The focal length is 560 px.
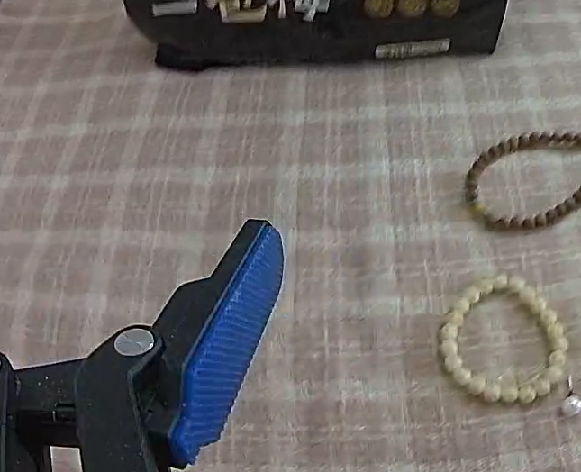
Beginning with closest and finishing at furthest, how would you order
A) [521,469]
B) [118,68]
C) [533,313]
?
1. [521,469]
2. [533,313]
3. [118,68]

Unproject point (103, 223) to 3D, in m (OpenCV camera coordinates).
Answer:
(-0.107, -0.002, 0.306)

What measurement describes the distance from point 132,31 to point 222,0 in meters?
0.11

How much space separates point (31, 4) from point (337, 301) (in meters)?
0.38

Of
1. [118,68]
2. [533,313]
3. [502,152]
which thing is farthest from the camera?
[118,68]

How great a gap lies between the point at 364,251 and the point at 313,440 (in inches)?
3.84

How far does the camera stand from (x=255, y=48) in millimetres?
338

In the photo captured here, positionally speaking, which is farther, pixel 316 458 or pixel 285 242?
pixel 285 242

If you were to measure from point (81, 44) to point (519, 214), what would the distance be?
0.33 meters

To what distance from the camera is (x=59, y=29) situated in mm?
406

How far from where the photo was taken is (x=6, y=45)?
40.3 centimetres

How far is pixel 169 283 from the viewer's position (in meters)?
0.28

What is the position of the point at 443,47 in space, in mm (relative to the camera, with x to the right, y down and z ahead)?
(94, -117, 321)

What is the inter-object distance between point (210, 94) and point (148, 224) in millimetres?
97

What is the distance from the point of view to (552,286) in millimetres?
248

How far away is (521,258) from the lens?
0.847 ft

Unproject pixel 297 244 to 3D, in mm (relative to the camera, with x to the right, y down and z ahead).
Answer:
(4, 4, 284)

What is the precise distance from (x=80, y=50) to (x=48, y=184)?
121mm

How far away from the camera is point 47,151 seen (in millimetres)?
339

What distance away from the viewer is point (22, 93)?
1.217 ft

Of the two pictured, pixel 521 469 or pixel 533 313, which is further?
pixel 533 313

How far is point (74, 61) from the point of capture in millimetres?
380

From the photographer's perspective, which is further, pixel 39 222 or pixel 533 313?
pixel 39 222
